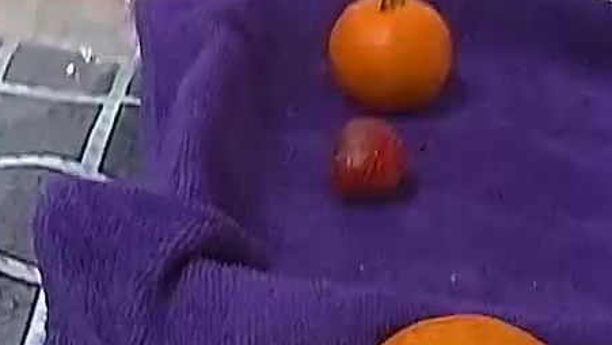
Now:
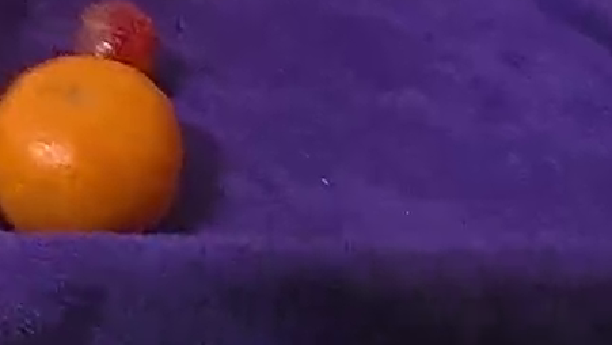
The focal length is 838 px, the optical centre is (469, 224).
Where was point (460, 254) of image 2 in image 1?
out of view
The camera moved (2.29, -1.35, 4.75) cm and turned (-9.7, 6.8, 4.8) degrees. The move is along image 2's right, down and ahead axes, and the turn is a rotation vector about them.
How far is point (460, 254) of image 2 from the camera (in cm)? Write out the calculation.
Match in image 1: out of view, so can't triangulate
Estimated depth ≈ 13.7 cm
